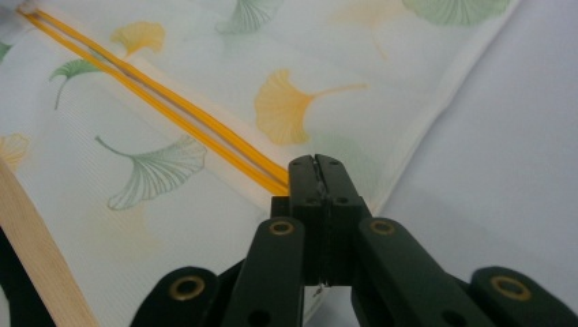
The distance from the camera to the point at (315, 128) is 151 millimetres.
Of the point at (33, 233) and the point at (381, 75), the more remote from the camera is the point at (33, 233).
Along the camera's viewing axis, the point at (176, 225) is 143 millimetres out.
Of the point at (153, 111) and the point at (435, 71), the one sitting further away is the point at (153, 111).
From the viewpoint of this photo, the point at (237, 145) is 156 millimetres away.
